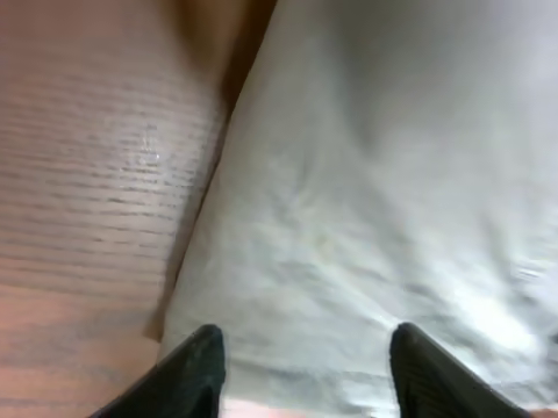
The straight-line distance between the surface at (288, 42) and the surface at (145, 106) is 5.8 cm.
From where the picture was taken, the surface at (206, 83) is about 14.4 cm away.
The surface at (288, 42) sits 13.8 cm from the camera.
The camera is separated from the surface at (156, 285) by 18.6 cm.
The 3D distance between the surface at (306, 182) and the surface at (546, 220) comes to 12.0 cm.
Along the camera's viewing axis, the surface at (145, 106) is 14.5 cm out.
